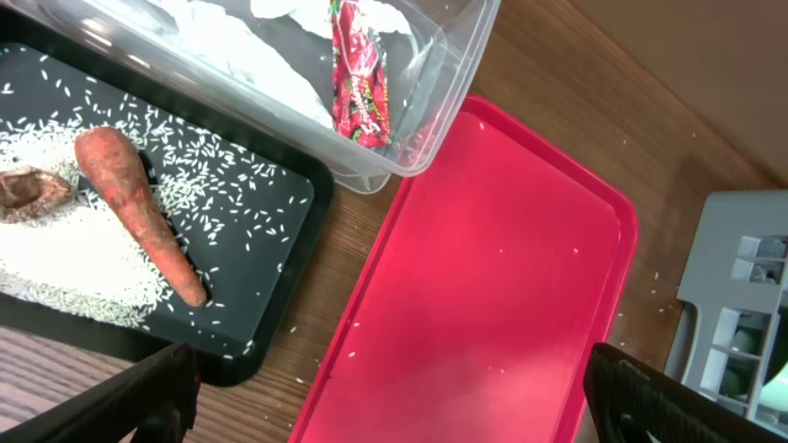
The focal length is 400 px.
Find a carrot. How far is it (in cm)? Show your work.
Position in the image: (107, 158)
Endpoints: (87, 131), (201, 283)
Size in pixels = sqrt((201 - 87)**2 + (283 - 131)**2) = 190 px
Physical size ~ 13.0 cm
Distance = focal length * physical size / size in pixels = 400 * 13.0 / 190 = 27.4 cm
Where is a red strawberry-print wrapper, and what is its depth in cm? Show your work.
Position in the image: (360, 111)
Endpoints: (332, 74), (384, 73)
Size in pixels = sqrt((384 - 332)**2 + (74 - 73)**2) = 52 px
Physical size ~ 4.7 cm
Distance = focal length * physical size / size in pixels = 400 * 4.7 / 52 = 36.2 cm
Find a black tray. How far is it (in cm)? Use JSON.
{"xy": [253, 289], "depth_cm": 33.5}
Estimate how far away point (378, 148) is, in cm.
37.0
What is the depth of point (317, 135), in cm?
27.0
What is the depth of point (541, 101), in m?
0.452
